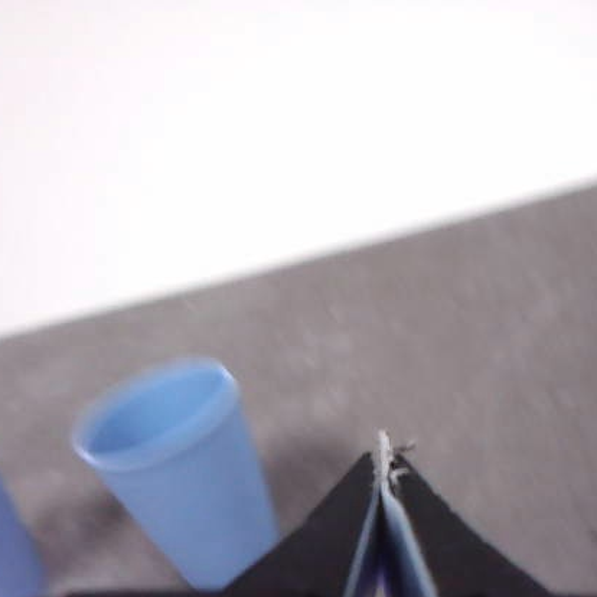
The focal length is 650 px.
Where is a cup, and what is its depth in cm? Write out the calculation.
Location: (206, 503)
Edge pixels: (134, 516), (246, 421)
Size in the image = √((246 − 134)² + (516 − 421)²) = 147 px
True size ≈ 7.2 cm
Depth = focal length × true size ÷ size in the image = 650 × 7.2 ÷ 147 = 31.8 cm
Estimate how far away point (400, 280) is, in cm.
67.2
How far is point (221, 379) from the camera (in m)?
0.356
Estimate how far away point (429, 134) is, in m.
0.726
